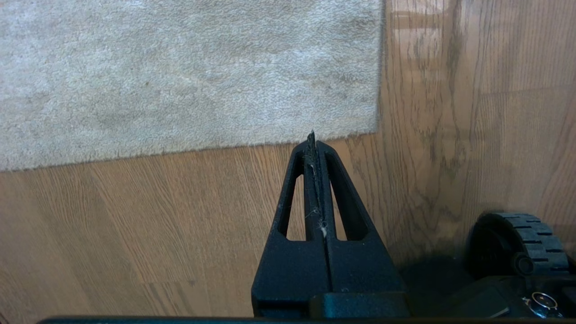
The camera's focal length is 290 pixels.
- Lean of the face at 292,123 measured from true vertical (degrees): 85
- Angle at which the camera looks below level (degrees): 67
